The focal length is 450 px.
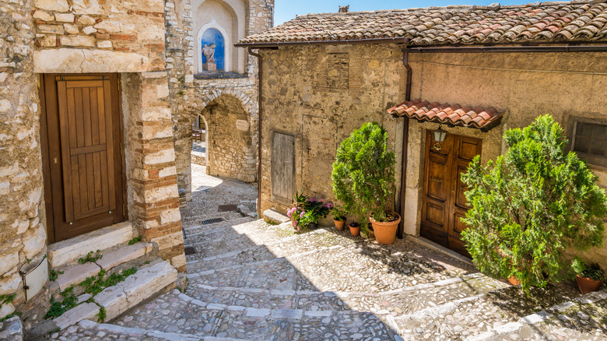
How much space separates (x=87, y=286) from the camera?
180 inches

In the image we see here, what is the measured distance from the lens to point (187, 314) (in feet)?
15.8

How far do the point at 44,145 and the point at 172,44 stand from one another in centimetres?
939

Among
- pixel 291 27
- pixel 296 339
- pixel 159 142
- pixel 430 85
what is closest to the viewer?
pixel 296 339

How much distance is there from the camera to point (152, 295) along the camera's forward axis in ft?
16.5

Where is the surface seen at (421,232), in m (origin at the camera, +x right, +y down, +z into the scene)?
(1.94, 1.02, 7.39)

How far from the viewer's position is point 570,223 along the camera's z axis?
4770 millimetres

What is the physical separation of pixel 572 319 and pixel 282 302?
3.06 meters

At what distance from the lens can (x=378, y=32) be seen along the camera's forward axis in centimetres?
707

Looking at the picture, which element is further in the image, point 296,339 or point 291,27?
point 291,27

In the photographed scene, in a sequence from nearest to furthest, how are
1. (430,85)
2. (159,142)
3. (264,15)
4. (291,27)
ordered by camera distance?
(159,142)
(430,85)
(291,27)
(264,15)

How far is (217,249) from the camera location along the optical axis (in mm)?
8227

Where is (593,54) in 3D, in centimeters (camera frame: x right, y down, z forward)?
(318, -127, 493)

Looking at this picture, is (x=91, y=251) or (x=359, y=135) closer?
(x=91, y=251)

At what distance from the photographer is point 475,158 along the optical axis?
5383 mm

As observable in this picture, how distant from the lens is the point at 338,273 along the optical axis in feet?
20.5

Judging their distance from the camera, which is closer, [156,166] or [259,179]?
[156,166]

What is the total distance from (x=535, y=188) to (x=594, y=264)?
144 centimetres

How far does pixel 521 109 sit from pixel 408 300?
2777 millimetres

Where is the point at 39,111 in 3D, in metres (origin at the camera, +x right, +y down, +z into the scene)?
(-2.55, -0.57, 4.34)

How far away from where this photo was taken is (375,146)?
22.9 ft

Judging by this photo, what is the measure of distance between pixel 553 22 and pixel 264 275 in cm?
492

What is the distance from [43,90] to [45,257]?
1617 mm
